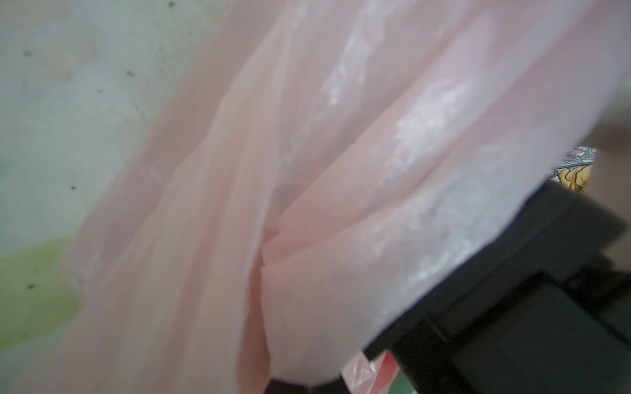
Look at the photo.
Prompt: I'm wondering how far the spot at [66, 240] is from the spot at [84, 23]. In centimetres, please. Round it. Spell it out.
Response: Seven centimetres

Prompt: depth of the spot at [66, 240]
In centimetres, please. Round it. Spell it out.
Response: Seven centimetres

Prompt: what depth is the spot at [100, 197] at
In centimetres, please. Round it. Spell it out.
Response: Eight centimetres

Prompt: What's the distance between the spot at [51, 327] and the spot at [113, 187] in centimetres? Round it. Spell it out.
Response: Four centimetres

